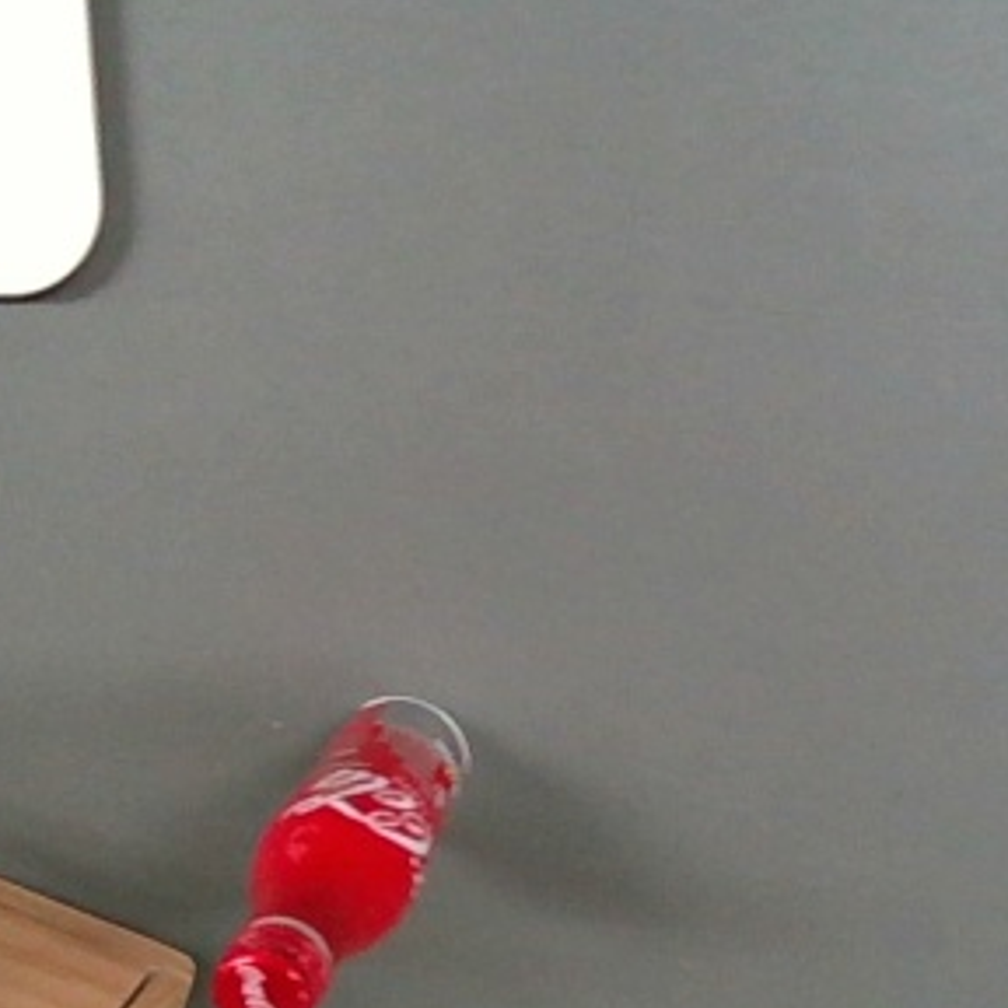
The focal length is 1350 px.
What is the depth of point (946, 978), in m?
0.55
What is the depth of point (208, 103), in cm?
47.1
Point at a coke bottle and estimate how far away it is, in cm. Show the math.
Location: (344, 848)
Opposite edges: (264, 833), (408, 905)
Apparent size = √((408 - 264)² + (905 - 833)²) = 161 px
Real size ≈ 5.1 cm
Distance = focal length · real size / apparent size = 1350 · 5.1 / 161 = 42.8 cm
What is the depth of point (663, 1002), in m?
0.56
